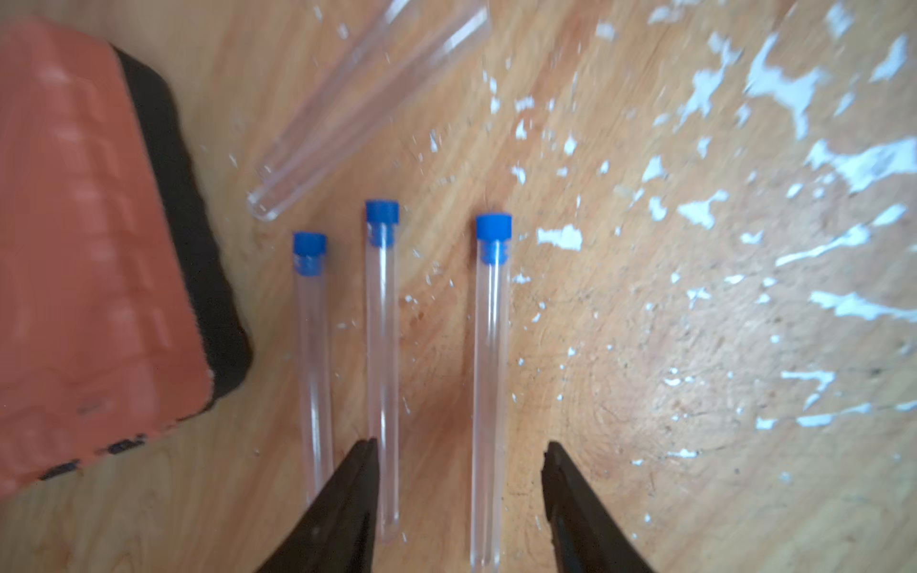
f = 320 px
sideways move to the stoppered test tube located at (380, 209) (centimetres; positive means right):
-3.9
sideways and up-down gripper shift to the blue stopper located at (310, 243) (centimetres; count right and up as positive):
-7.7, 2.9
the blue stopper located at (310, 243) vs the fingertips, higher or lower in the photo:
higher
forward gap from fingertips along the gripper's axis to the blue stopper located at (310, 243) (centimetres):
8.9
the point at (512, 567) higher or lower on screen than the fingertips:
lower
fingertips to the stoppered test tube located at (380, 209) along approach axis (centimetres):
8.5
